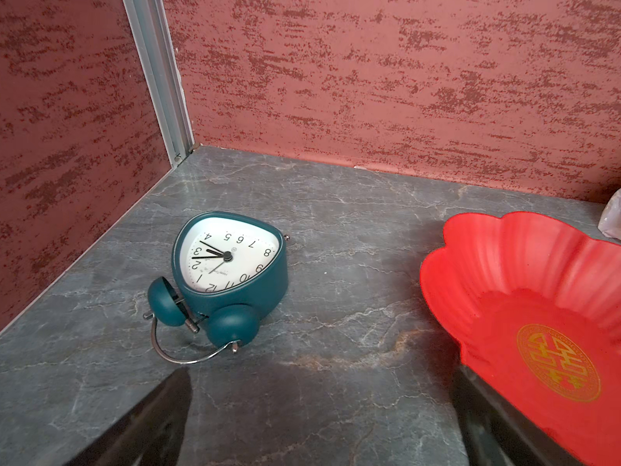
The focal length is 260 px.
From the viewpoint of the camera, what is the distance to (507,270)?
0.869ft

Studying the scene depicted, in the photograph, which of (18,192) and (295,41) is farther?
(295,41)

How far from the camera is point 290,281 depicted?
0.836ft

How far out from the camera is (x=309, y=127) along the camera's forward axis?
1.396 ft

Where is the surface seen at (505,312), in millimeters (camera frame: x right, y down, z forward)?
(186, 70, 243)

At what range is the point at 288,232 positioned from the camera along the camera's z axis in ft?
0.997

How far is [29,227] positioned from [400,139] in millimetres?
464

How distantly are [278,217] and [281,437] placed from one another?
20.9 cm

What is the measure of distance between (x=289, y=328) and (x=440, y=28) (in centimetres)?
37.4

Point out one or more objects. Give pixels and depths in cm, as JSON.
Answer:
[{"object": "teal alarm clock", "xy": [229, 263], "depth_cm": 20.5}]

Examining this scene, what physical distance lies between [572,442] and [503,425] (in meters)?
0.186

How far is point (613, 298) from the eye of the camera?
9.30 inches

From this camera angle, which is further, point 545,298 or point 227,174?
point 227,174

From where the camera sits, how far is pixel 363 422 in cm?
17.5

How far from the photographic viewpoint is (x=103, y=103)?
0.326 m

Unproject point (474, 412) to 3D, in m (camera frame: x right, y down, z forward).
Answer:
(0.050, 0.051, 0.078)

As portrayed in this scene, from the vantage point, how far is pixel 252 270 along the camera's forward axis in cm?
20.1

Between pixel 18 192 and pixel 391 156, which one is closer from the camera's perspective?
pixel 18 192
